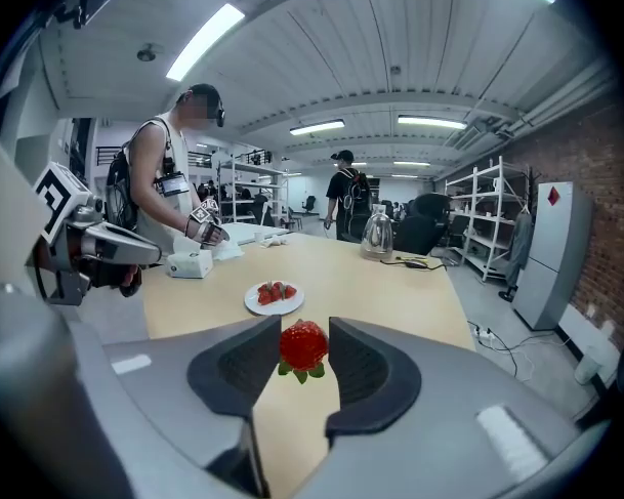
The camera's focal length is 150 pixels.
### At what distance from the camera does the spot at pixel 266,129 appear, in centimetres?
316.5 centimetres.

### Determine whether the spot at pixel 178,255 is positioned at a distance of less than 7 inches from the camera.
Nope.

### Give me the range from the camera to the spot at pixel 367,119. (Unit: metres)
2.591 metres.

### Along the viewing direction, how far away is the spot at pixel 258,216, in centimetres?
214.7 centimetres.

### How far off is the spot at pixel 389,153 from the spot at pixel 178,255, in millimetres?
5944 millimetres.

